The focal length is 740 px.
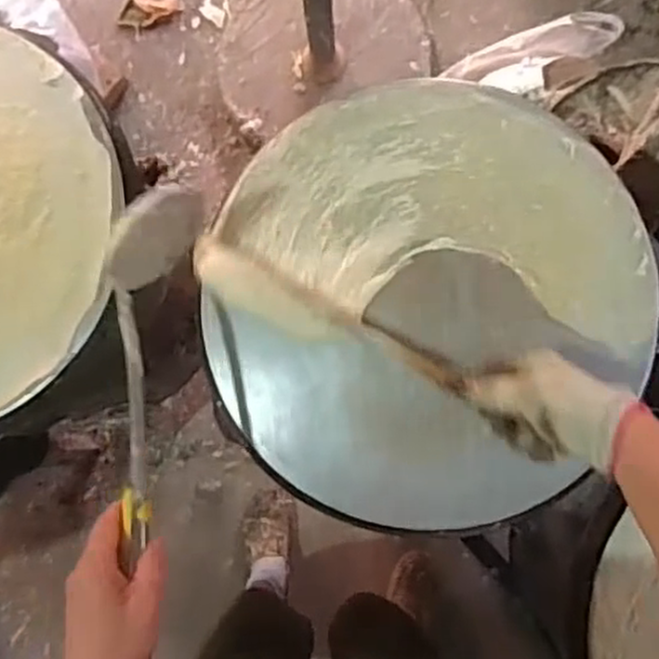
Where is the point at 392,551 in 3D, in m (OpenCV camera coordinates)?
(0.125, 0.440, 1.453)

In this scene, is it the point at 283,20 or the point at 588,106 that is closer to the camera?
the point at 588,106

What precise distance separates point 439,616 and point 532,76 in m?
1.025

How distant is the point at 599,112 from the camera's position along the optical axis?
1.076 m

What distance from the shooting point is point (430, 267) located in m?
0.647

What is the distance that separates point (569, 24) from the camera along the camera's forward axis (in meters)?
1.448

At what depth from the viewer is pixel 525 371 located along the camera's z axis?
573mm

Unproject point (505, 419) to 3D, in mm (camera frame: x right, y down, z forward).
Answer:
(138, 71, 580)

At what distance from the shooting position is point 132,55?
5.153ft

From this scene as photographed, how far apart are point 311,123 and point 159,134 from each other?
0.966m

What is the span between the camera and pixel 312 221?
65.9 centimetres

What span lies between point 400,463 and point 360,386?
0.250 feet

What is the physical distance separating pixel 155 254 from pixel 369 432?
9.35 inches

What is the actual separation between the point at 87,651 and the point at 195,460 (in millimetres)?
1028

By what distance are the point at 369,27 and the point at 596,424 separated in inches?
47.50

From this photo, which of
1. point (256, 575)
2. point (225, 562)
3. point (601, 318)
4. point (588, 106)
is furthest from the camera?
point (225, 562)

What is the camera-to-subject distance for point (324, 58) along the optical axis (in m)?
1.405

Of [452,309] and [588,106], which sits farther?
[588,106]

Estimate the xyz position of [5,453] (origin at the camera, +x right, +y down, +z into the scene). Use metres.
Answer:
(-0.504, 0.192, 1.142)

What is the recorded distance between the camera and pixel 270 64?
4.921 ft

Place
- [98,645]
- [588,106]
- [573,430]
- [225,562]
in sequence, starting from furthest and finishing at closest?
[225,562], [588,106], [573,430], [98,645]

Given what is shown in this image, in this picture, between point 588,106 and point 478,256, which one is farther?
point 588,106

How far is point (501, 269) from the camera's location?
0.644m
